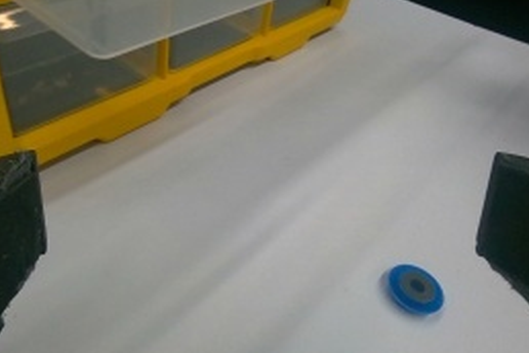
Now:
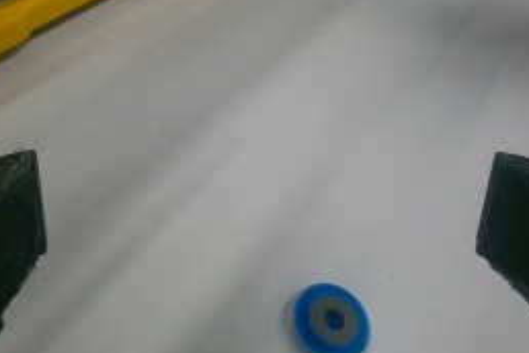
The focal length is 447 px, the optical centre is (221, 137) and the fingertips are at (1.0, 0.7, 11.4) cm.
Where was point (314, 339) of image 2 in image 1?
[405, 297]
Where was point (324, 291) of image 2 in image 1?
[408, 269]
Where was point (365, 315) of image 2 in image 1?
[439, 285]
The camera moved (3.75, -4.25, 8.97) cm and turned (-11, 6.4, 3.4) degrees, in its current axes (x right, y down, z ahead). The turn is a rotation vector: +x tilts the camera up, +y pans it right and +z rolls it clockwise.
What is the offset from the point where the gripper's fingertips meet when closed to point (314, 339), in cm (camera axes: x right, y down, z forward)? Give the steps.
Same point in image 1: (405, 297)
Lens distortion: small
With the camera's turn undone = (405, 297) rotated by (11, -6.4, -3.4) degrees = (348, 193)
Shift in y = 193 - 339 = -146 px
Pixels from centre = 193 - 137 = 56 px
Depth = (focal length * move down - pixels from centre * move ahead) / shift = (447 * (-4.25) - 56 * 8.97) / (-146) = (-1899.75 - 502.32) / (-146) = -2402.07 / (-146) = 16.5 cm
Right of the camera = (x - centre x) * depth / focal length = (314 - 221) * 16.5 / 447 = 3.4 cm
Down from the camera = (y - centre y) * depth / focal length = (339 - 137) * 16.5 / 447 = 7.5 cm
From the fingertips = (right, down, depth) - fingertips = (3.4, 7.5, 16.5) - (1.0, 0.7, 11.4) = (2.4, 6.8, 5.1) cm
Would closing now pinch that exact spot? no
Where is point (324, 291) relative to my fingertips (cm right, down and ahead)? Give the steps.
Same point in image 1: (408, 269)
Lens distortion: small
With the camera's turn undone = (408, 269) rotated by (11, -6.4, -3.4) degrees = (351, 167)
Shift in y = 167 - 291 = -124 px
Pixels from centre = 167 - 137 = 30 px
Depth = (focal length * move down - pixels from centre * move ahead) / shift = (447 * (-4.25) - 30 * 8.97) / (-124) = (-1899.75 - 269.1) / (-124) = -2168.85 / (-124) = 17.5 cm
Right of the camera = (x - centre x) * depth / focal length = (324 - 221) * 17.5 / 447 = 4.0 cm
Down from the camera = (y - centre y) * depth / focal length = (291 - 137) * 17.5 / 447 = 6.0 cm
From the fingertips = (right, down, depth) - fingertips = (4.0, 6.0, 17.5) - (1.0, 0.7, 11.4) = (3.0, 5.3, 6.1) cm
Would closing now pinch that exact spot? no
